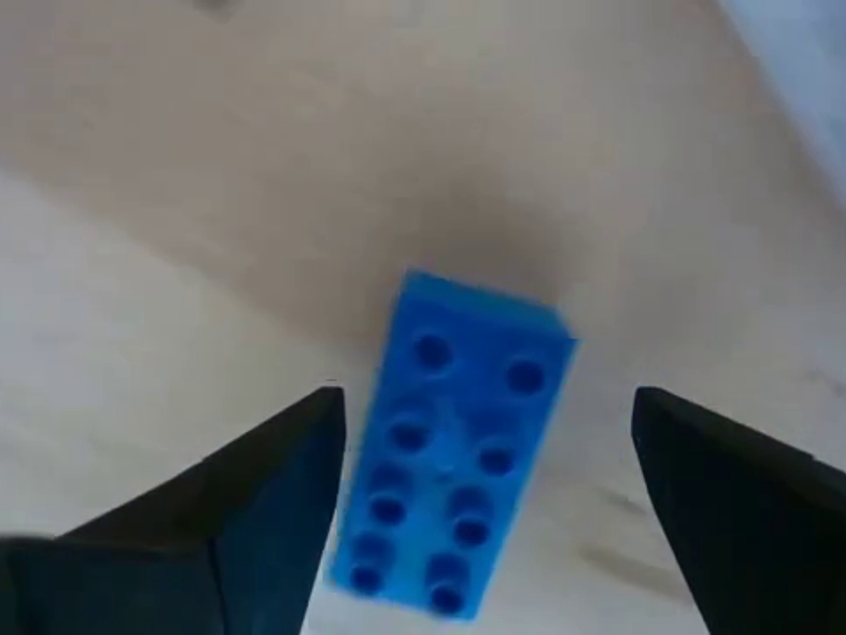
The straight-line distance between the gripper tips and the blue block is 1.3 centimetres.
